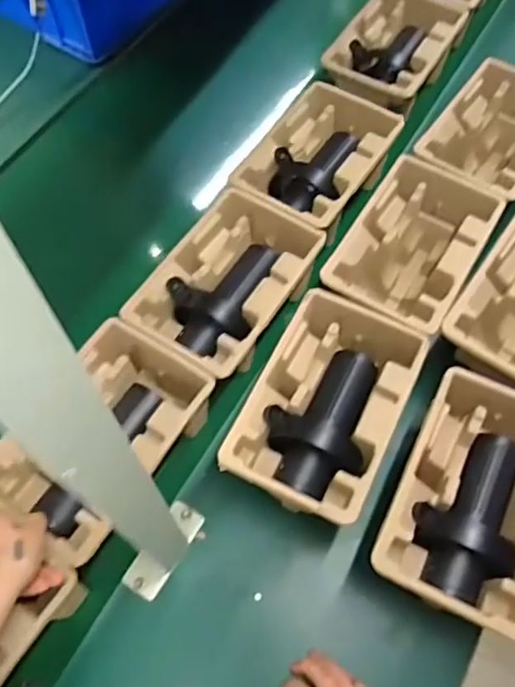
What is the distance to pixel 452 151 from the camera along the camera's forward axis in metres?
0.79

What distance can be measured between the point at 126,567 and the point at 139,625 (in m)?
0.06

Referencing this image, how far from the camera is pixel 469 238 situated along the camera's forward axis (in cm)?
67.5

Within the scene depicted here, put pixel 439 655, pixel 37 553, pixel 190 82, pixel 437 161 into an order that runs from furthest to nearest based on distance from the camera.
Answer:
pixel 190 82, pixel 437 161, pixel 439 655, pixel 37 553

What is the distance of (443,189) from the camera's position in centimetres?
74.4

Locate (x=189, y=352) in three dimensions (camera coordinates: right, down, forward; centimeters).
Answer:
(-7.3, 1.0, 62.0)

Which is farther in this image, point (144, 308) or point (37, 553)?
point (144, 308)

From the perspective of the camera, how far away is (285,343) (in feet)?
2.05

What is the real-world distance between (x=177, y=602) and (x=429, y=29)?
85.7 centimetres

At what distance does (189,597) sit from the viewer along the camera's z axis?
1.984 feet

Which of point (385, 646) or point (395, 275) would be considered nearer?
point (385, 646)

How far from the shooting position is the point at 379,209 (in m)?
0.73

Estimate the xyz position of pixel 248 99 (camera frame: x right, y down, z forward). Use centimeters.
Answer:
(-1.5, -40.5, 97.1)

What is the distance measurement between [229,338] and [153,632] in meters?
0.31

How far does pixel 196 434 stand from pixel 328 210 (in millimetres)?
314

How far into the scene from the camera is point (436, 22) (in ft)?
2.84

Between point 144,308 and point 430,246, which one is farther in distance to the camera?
point 430,246

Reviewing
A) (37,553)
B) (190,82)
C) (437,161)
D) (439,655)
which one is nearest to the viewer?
(37,553)

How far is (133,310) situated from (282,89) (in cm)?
55.4

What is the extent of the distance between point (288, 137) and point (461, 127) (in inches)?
9.00

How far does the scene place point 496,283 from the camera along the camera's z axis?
691 millimetres

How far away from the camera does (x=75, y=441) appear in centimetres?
26.6

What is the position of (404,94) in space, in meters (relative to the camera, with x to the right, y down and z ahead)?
(0.202, -0.341, 0.803)
